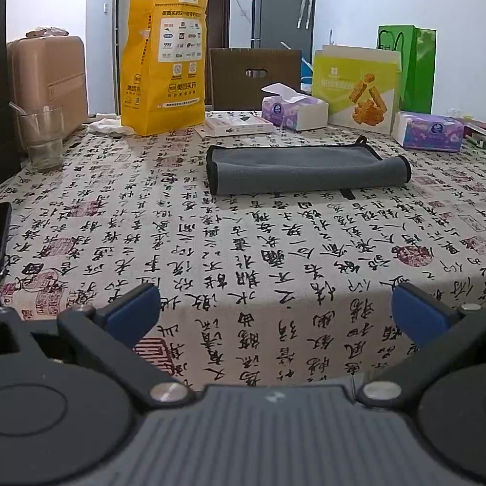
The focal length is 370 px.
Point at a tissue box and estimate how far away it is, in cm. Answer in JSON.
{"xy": [295, 109], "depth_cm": 77.7}
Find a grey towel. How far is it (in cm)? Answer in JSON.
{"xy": [307, 169], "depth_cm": 48.8}
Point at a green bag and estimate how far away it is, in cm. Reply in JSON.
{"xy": [409, 67], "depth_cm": 81.1}
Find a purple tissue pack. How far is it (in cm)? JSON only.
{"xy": [429, 131], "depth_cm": 69.3}
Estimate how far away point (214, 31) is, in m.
4.642
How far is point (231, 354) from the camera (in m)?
0.295
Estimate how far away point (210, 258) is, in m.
0.341
